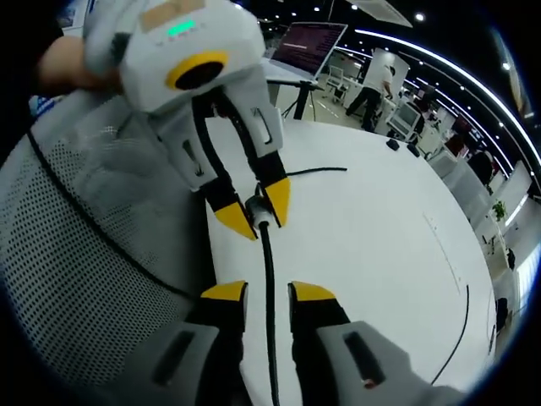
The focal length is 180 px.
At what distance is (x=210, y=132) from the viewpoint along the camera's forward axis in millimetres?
409

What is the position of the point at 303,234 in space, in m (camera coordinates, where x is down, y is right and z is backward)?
(0.046, 0.050, -0.274)

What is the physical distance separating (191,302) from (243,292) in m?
0.124

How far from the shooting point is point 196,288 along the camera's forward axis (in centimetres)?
19.2

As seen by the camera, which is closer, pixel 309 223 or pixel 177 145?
pixel 177 145

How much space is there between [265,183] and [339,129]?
1.922 ft

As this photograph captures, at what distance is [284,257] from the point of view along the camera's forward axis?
0.244m

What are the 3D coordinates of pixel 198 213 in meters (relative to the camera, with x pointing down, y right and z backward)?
(0.013, -0.116, -0.268)

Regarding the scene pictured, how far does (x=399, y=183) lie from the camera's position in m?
0.455

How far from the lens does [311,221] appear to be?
11.58 inches

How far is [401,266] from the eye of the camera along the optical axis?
266 millimetres

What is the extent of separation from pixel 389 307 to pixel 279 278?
0.648 feet

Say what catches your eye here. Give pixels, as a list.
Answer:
- black cable (268, 254)

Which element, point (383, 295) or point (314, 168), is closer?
point (383, 295)

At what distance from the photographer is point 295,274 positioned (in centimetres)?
23.0

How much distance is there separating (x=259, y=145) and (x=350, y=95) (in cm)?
447.6

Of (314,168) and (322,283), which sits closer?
(322,283)

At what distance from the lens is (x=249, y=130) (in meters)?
0.113
